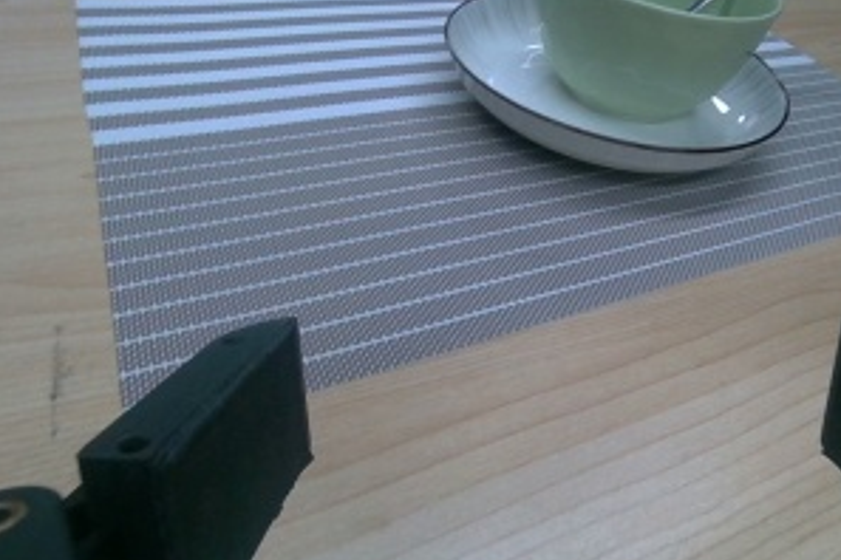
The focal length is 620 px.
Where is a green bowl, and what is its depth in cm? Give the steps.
Pixel: (647, 55)
Edge pixels: (545, 46), (754, 46)
Size in pixels = 754 - 545 = 209 px
Real size ≈ 9.7 cm
Depth = focal length * real size / size in pixels = 620 * 9.7 / 209 = 28.8 cm
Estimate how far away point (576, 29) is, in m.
0.280
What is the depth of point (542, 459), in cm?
19.0
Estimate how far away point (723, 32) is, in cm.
26.3
